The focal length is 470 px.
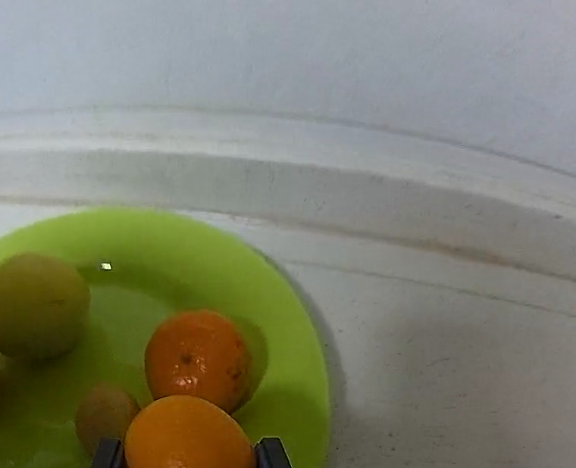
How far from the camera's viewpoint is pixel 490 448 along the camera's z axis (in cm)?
18.1

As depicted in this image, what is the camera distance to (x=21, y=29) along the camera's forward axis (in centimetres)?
21.8

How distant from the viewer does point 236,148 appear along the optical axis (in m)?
0.253

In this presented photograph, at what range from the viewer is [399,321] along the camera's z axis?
230mm

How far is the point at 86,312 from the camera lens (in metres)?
0.189

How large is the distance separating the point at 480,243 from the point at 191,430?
8.55 inches

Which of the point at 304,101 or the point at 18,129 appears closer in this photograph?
the point at 304,101

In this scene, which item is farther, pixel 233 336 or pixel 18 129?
pixel 18 129

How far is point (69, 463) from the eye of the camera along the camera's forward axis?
6.11 inches

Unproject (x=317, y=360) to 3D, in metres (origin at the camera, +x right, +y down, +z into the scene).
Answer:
(0.013, 0.050, 0.184)

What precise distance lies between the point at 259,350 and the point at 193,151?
12.0cm

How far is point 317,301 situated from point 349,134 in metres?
0.090

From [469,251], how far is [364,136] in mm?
91

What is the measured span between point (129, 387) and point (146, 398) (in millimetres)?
10

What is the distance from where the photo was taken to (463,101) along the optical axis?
22.4 centimetres

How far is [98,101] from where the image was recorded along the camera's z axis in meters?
0.251

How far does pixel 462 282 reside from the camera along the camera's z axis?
0.253 meters

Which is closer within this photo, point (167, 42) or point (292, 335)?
point (292, 335)

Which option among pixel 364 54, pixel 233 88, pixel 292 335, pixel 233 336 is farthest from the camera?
pixel 233 88

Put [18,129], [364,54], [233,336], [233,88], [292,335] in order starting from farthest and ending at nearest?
1. [18,129]
2. [233,88]
3. [364,54]
4. [292,335]
5. [233,336]

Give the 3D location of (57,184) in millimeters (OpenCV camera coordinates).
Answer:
(-146, -37, 277)

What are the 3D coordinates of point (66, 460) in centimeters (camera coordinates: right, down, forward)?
(-8.8, 9.0, 15.6)

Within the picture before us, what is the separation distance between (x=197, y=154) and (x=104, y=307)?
9.8 centimetres
